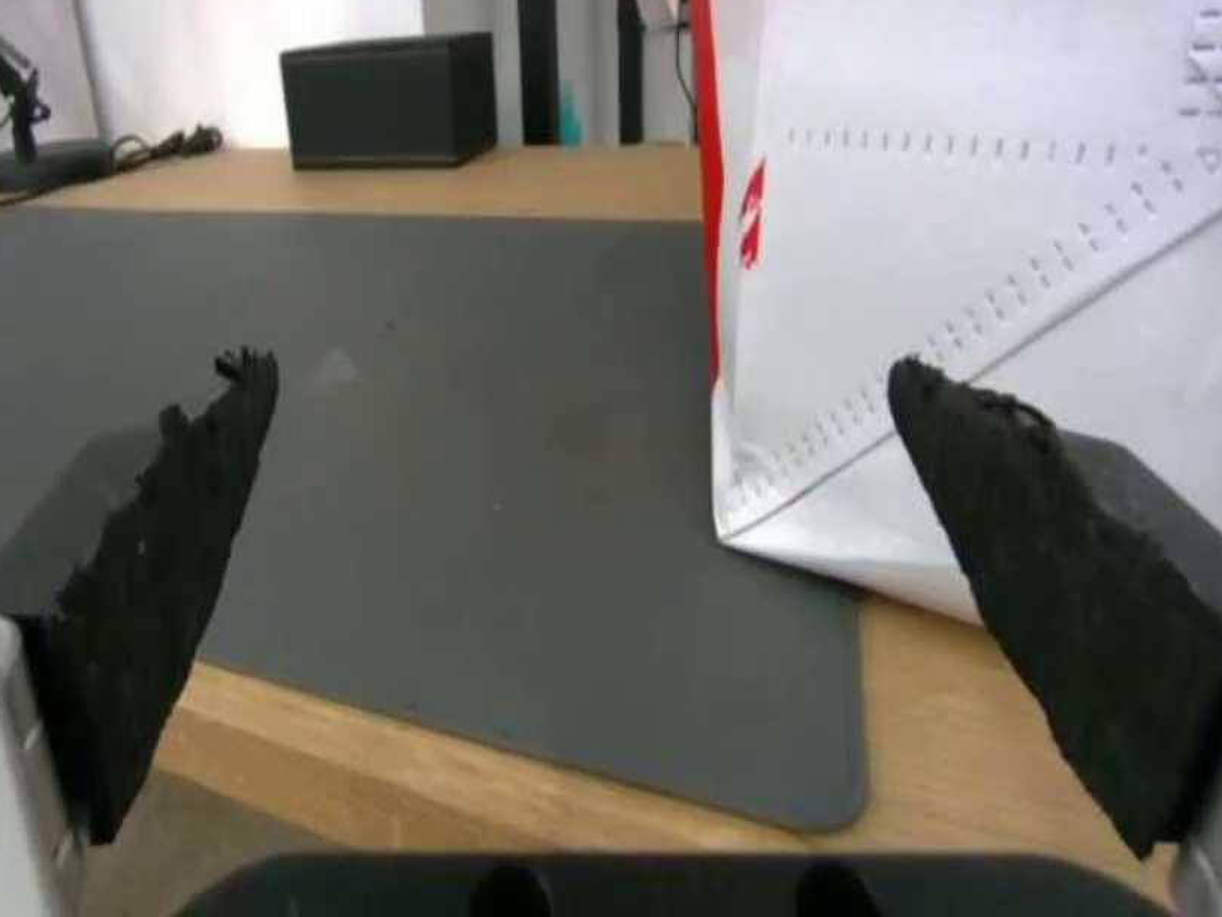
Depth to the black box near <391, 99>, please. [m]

0.750 metres

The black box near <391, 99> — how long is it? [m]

0.230 metres

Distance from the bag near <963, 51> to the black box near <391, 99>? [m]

0.643 metres

